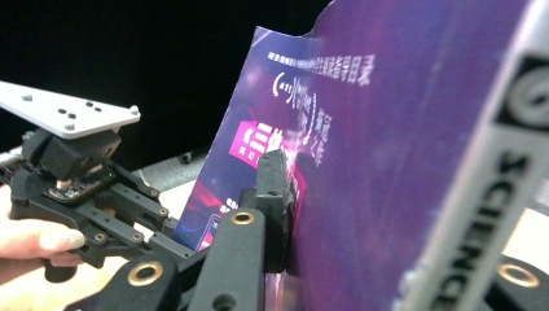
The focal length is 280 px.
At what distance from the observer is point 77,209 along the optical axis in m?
0.190

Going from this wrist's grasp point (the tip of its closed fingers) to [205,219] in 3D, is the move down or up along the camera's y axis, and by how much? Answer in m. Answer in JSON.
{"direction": "down", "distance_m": 0.039}

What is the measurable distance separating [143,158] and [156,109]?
0.264m

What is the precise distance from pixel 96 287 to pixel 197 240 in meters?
0.197

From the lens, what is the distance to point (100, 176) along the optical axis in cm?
21.6

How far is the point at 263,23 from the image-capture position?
53.84 inches

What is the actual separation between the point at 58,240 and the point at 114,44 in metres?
1.121

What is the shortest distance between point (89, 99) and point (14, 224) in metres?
1.137

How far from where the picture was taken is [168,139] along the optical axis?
140.8cm

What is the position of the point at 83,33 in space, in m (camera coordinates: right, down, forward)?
(-0.681, -0.438, 0.999)

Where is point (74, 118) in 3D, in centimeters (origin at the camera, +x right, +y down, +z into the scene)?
(-13.2, -2.4, 18.6)

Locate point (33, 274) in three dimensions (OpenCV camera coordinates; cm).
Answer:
(-28.6, 14.1, 33.2)

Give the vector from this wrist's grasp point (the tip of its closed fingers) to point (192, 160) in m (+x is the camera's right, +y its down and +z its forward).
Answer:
(-0.496, 0.021, 1.576)

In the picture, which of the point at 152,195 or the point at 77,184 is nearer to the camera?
the point at 77,184

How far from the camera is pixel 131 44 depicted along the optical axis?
110.1 centimetres

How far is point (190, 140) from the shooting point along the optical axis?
1.480 m

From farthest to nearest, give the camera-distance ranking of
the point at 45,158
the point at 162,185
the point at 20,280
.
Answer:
the point at 162,185, the point at 20,280, the point at 45,158

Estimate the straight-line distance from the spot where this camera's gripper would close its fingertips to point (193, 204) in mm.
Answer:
117

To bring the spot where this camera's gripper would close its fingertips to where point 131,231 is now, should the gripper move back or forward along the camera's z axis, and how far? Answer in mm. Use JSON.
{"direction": "forward", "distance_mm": 84}

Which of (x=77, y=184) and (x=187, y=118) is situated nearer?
(x=77, y=184)

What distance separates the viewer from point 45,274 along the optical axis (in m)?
0.235

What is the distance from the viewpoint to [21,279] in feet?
1.073

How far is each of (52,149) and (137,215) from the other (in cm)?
7.9

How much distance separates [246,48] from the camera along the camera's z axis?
1.382 meters

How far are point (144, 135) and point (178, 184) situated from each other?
31.4cm

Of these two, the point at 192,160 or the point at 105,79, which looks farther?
the point at 192,160

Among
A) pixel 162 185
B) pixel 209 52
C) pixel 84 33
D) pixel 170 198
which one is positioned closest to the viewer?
pixel 170 198
